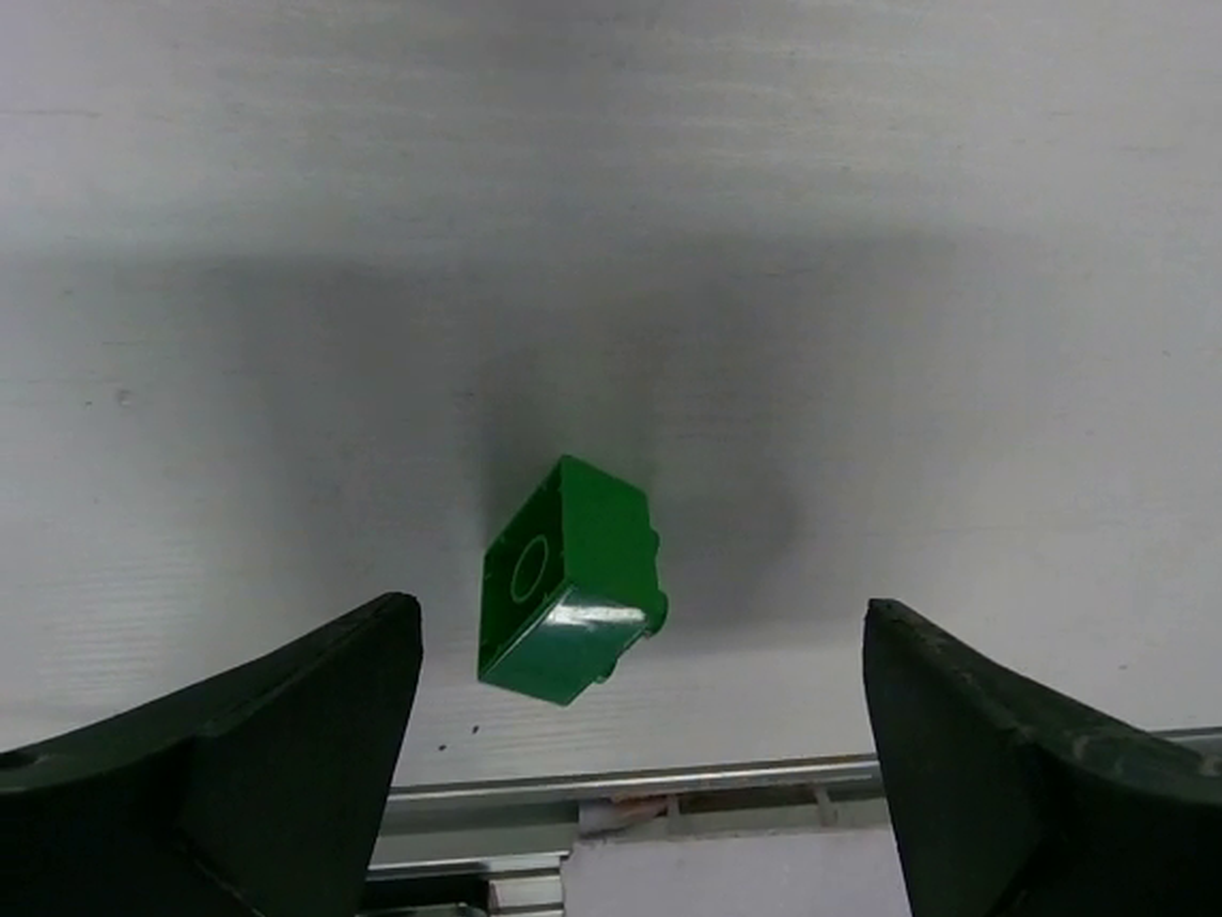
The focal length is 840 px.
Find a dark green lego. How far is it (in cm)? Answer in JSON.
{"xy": [569, 582], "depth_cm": 13.4}
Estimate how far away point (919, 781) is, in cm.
11.3
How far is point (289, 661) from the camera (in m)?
0.11
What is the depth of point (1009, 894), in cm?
8.4
